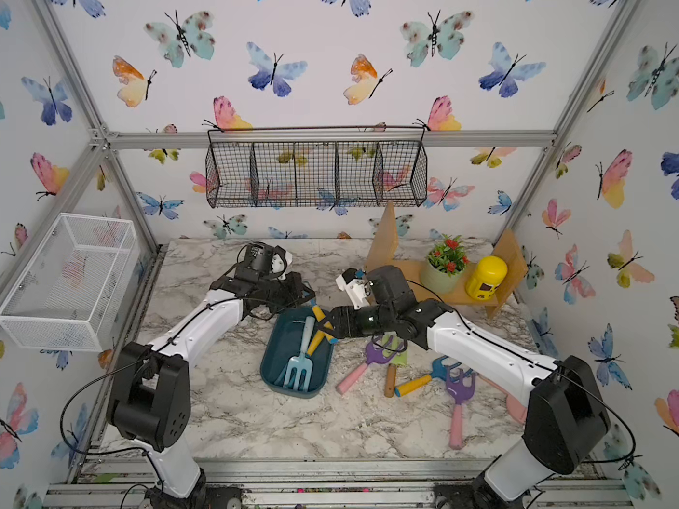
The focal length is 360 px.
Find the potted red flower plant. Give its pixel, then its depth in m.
(449, 248), 0.901 m
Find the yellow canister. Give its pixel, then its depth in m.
(490, 272), 0.921 m
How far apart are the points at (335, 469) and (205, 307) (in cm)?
50.3
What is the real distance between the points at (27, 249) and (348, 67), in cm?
78.2
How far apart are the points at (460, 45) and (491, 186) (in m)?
0.42
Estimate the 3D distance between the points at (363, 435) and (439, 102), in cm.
83.7
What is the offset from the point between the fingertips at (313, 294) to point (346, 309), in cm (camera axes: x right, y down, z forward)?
6.3, 2.6, -14.3
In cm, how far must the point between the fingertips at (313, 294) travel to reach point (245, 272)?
21.9
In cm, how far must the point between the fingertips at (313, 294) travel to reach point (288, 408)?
28.8
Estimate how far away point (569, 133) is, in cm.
92.5
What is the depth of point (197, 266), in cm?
118.1
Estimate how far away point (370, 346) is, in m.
0.98
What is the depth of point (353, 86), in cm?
88.2
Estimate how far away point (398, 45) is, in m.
0.81
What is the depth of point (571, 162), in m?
0.93
